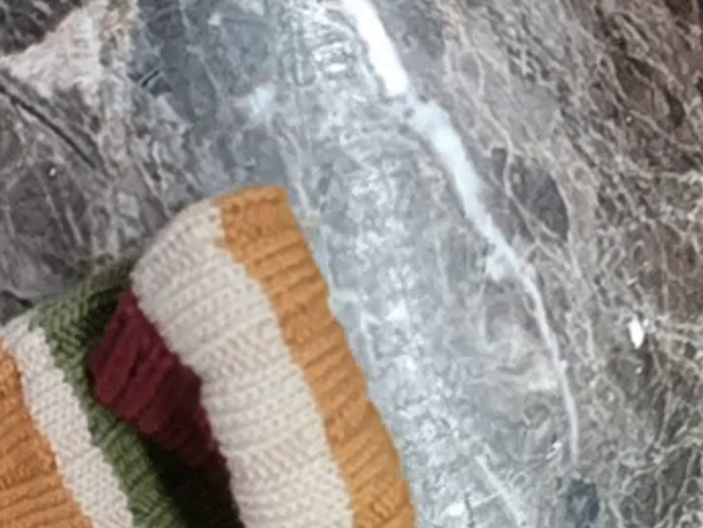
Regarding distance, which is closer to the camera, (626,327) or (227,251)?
(227,251)

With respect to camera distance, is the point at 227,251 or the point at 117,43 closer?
the point at 227,251

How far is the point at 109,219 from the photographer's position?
94mm

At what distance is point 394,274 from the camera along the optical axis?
10.7cm

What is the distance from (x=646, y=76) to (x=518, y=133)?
0.03m

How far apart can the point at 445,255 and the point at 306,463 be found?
0.156 ft

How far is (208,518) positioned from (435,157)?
0.209ft

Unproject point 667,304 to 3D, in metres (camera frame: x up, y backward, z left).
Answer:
(-0.009, -0.124, -0.060)

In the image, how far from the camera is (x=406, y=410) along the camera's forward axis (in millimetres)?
107

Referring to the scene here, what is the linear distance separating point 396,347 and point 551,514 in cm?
4.4

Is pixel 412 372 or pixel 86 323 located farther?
pixel 412 372

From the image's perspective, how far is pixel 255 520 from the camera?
0.242ft

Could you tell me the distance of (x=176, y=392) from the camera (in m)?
0.08

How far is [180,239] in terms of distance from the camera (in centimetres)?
7.2

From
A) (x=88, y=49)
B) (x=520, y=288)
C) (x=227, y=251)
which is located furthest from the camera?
(x=520, y=288)

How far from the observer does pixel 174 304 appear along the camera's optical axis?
72 millimetres

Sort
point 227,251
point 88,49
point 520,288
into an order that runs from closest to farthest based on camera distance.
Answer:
1. point 227,251
2. point 88,49
3. point 520,288

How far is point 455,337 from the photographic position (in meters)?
0.11

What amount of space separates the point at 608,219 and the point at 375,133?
4.6 cm

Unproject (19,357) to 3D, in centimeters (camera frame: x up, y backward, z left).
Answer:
(-1.2, -8.1, 4.2)

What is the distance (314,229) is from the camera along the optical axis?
10.3cm

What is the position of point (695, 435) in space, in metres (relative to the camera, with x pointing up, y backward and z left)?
(-0.036, -0.127, -0.069)

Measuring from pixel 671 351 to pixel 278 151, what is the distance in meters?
0.08
